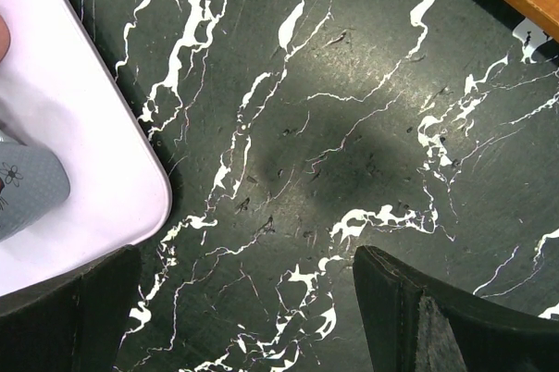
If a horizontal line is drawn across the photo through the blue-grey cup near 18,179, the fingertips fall below it.
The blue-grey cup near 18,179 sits 16.3 centimeters from the gripper's fingertips.
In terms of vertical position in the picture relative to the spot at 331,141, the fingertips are further down.
